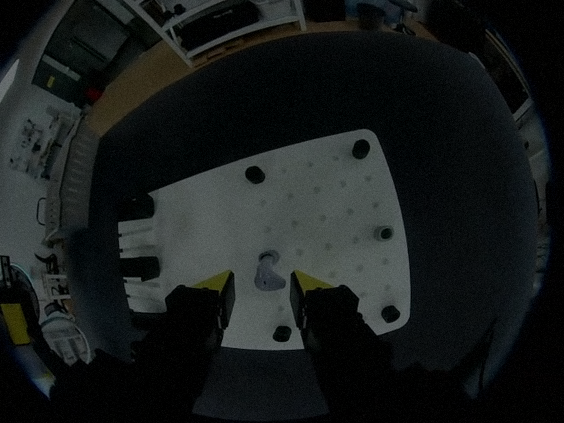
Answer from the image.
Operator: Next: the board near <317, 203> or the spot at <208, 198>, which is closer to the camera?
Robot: The board near <317, 203>.
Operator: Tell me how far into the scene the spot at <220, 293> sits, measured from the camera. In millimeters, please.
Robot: Approx. 89mm.
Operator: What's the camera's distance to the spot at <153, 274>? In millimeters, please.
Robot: Approx. 146mm.
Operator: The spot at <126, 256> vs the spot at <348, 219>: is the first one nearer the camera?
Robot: No.
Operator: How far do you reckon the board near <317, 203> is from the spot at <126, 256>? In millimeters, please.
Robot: Approx. 225mm.
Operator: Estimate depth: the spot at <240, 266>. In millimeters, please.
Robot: Approx. 136mm.
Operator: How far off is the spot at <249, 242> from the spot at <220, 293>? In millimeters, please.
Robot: Approx. 52mm.
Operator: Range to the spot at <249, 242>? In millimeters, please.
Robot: Approx. 137mm.
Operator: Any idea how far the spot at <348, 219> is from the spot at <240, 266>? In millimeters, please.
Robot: Approx. 87mm.
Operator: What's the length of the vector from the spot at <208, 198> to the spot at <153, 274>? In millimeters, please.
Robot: Approx. 94mm.
